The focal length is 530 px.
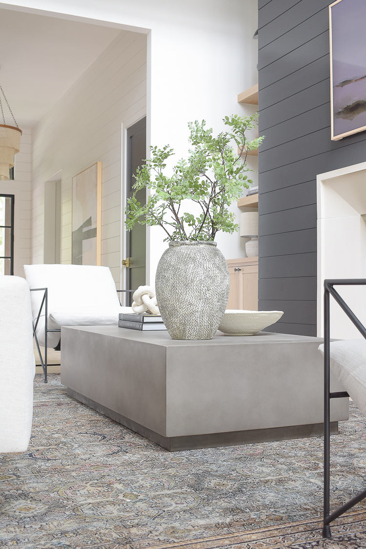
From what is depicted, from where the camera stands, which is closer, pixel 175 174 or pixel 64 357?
pixel 175 174

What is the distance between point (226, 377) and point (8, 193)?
9400mm

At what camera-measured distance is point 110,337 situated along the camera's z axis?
86.4 inches

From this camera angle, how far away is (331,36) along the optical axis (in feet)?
11.5

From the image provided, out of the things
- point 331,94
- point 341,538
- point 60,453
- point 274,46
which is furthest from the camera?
point 274,46

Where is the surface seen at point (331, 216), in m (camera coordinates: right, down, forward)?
(1.01, -0.40, 3.61)

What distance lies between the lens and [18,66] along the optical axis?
7.29 m

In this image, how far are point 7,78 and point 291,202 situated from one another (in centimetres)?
561

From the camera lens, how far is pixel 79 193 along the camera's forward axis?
7422mm

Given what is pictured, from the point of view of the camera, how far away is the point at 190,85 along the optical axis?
4.99 meters

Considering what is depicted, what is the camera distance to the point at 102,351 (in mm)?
2283

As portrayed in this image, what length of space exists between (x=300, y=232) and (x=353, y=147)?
0.74 m

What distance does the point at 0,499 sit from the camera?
1.34 metres

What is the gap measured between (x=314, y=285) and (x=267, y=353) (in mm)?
1957

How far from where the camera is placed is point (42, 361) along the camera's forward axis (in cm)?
325

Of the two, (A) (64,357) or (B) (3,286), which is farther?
(A) (64,357)

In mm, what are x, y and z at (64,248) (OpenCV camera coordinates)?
(-1876, -414, 8430)

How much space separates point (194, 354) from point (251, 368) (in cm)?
22

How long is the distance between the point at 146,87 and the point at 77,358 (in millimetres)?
3273

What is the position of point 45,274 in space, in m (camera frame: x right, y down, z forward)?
(-1.04, 0.00, 4.04)

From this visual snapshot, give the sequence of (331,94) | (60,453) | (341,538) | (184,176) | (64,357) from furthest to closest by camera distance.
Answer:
(331,94)
(64,357)
(184,176)
(60,453)
(341,538)

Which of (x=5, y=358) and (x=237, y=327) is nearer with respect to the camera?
(x=5, y=358)

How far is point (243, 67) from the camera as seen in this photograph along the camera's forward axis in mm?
5262
